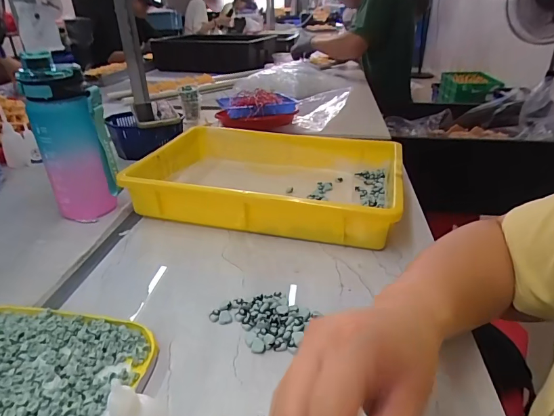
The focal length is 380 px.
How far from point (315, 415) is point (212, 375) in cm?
16.9

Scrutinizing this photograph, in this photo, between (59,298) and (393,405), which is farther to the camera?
(59,298)

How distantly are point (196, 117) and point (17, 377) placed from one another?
791 millimetres

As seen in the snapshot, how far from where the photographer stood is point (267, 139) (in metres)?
0.650

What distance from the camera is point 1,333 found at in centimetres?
33.6

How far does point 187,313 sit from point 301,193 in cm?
28.9

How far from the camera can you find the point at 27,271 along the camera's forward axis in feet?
1.410

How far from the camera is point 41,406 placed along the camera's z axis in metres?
0.270

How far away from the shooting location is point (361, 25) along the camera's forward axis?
4.581ft

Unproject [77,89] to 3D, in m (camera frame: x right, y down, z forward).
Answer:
(-0.245, -0.146, 0.462)

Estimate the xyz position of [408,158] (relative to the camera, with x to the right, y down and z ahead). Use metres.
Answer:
(0.346, -0.131, 0.989)

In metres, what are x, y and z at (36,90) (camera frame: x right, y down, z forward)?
(-0.288, -0.140, 0.450)

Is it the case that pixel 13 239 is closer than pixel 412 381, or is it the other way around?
pixel 412 381

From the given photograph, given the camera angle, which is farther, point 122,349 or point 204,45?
point 204,45

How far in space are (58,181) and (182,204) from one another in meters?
0.174

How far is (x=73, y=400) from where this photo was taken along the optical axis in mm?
277

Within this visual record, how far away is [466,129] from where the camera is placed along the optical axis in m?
1.359

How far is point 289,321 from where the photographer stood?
1.134 ft

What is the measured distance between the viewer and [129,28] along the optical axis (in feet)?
2.856

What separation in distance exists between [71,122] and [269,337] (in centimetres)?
36.4

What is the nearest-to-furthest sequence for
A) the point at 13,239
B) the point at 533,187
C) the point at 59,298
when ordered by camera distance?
the point at 59,298 < the point at 13,239 < the point at 533,187

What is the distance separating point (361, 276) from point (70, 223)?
40.0cm

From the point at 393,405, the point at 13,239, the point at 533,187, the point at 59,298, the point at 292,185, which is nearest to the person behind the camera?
the point at 393,405
